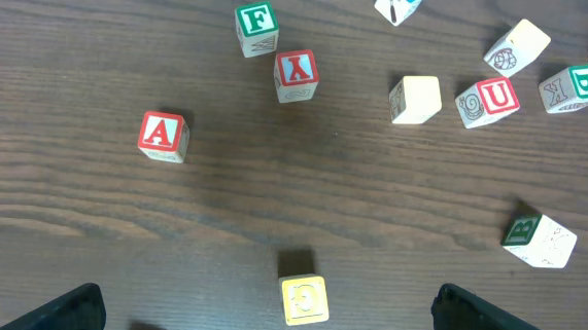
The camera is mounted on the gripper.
Is the yellow cube at (303,287) to the gripper's left or to its right? Right
How much should the hand move in the plane perpendicular to the gripper's axis to point right at the block at (518,47)? Right 21.5 cm; up 5.4 cm
How far forward until the jaws are level with the block at (518,47)? ~23.4 cm
How deep is the yellow cube at (303,287) relative to the fingertips, in the gripper's pointing direction? ~10.7 cm
